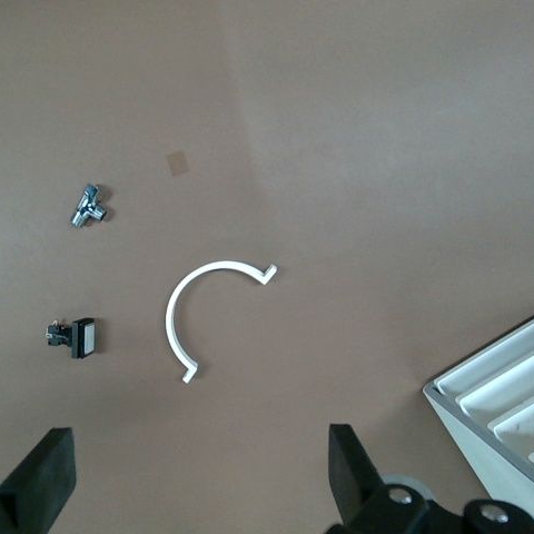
Prompt: Tell me how the hand must move, in its own frame, to be at the white curved clip at (233, 266). Roughly is fine.
Response: 1 centimeter right, 3 centimeters up, 42 centimeters forward

